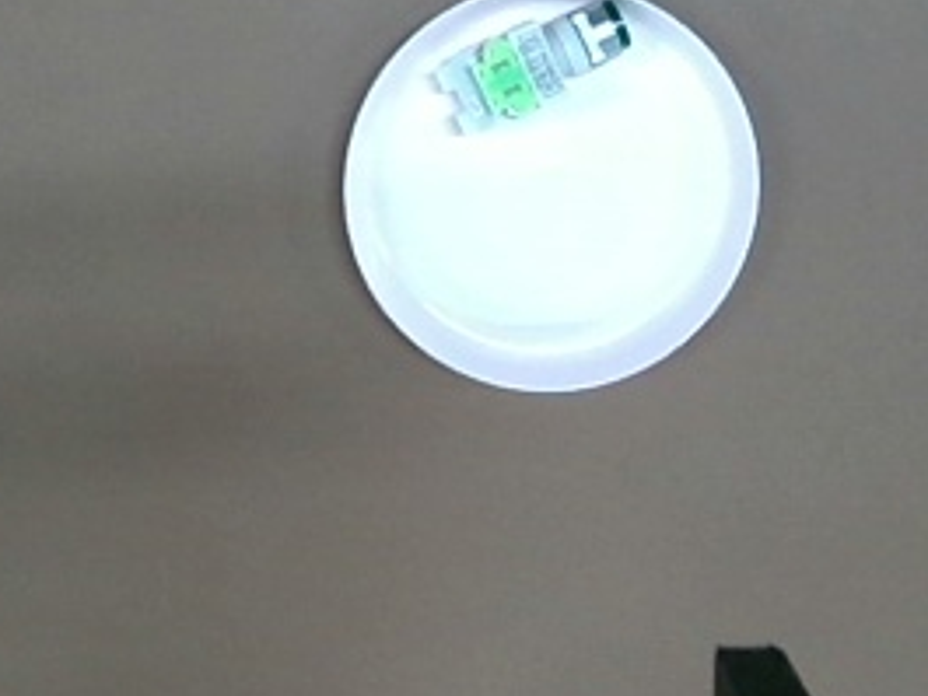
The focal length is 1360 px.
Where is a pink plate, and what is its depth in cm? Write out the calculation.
Pixel: (572, 264)
Opposite edges: (404, 334), (699, 39)
Size in pixels = sqrt((699 - 404)^2 + (334 - 39)^2) = 417 px
Real size ≈ 18.5 cm
Depth = focal length * real size / size in pixels = 1360 * 18.5 / 417 = 60.3 cm
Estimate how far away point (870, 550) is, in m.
0.643
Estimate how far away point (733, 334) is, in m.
0.628
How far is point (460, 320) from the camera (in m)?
0.621
